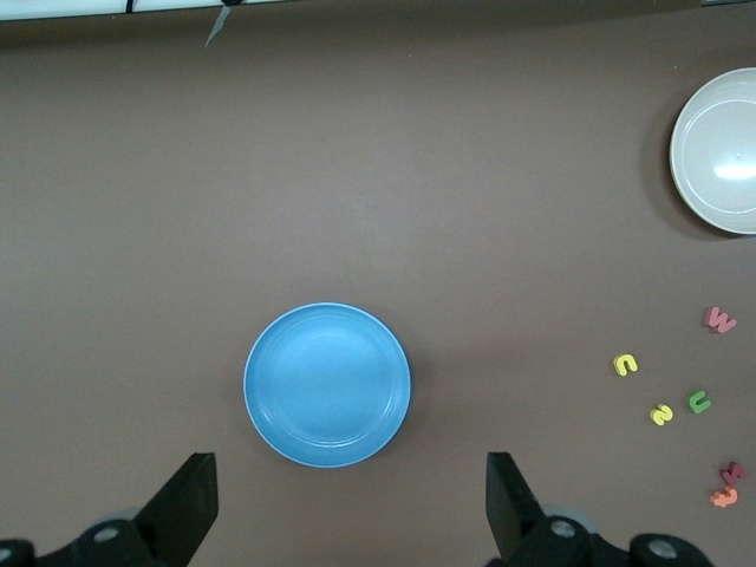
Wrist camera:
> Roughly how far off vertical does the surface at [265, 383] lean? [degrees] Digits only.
67
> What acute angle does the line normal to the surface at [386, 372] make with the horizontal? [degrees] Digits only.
84
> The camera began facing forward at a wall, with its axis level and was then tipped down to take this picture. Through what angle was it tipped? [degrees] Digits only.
89
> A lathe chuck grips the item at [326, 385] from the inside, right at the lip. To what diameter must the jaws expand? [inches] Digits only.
7.4
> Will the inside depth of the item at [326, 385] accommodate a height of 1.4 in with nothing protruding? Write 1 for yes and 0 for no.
0
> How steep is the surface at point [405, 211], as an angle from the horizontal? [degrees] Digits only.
0
